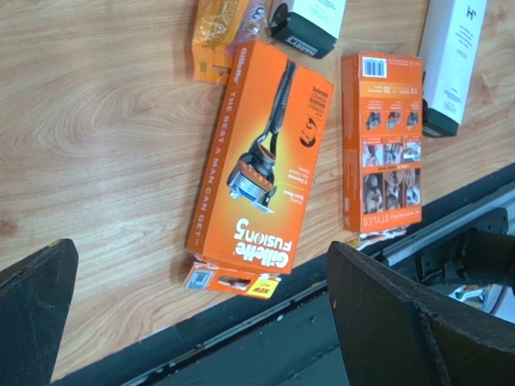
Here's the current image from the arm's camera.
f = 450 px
claw tip to the orange carton at pixel x=277, y=95 distance: 24.8 cm
